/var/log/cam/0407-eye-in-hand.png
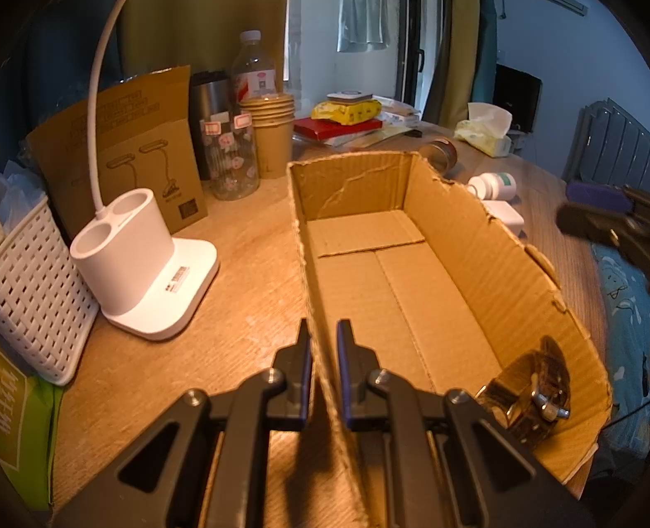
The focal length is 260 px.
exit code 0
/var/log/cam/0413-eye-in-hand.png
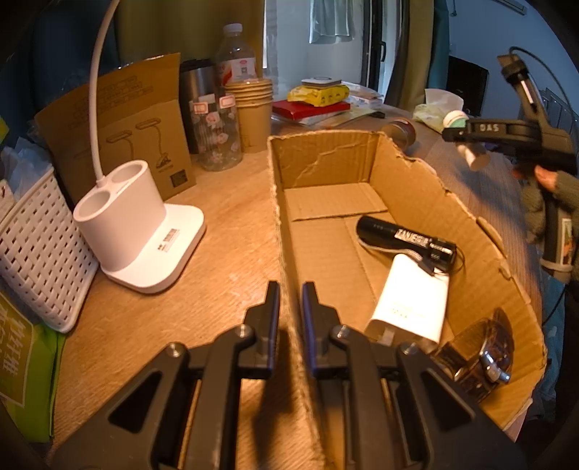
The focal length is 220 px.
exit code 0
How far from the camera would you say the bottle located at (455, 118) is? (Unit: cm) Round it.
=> 19
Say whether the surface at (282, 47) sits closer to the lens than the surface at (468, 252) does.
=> Nope
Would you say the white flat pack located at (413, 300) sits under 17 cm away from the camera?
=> Yep
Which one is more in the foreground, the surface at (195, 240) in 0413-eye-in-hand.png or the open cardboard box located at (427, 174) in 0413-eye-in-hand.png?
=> open cardboard box located at (427, 174) in 0413-eye-in-hand.png
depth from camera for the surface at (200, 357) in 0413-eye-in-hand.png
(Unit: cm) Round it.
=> 7
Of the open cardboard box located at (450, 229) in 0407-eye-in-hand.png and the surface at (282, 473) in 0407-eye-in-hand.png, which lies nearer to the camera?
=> surface at (282, 473) in 0407-eye-in-hand.png
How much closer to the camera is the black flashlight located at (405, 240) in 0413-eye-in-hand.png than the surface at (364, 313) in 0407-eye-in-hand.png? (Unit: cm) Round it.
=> 3
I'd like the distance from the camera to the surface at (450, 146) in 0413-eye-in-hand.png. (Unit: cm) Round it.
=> 38
